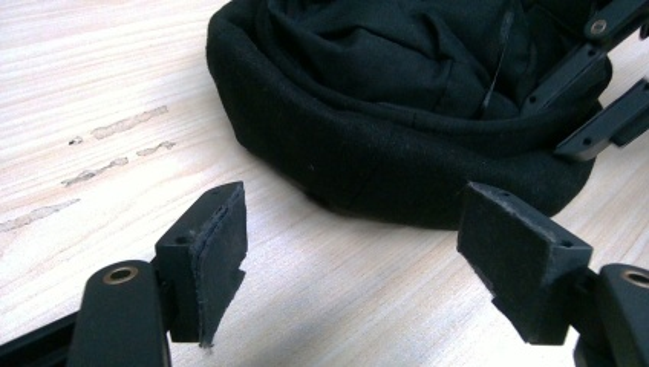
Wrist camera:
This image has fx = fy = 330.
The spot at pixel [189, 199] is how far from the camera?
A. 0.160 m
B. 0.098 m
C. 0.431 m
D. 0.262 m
A
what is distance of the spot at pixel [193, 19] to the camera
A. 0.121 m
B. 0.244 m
B
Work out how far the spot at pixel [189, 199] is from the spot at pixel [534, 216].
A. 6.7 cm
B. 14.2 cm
B
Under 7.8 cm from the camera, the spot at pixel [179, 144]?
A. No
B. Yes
A
